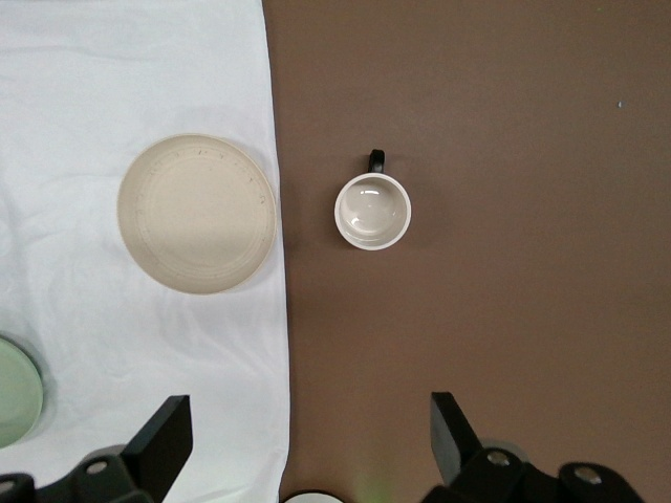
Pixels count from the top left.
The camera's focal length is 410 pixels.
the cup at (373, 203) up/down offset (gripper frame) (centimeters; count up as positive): +8.1
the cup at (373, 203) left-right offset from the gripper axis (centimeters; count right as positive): +6.6
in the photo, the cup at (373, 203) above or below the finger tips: above
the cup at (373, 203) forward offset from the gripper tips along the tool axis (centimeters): 43.0
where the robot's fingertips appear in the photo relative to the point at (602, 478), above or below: above
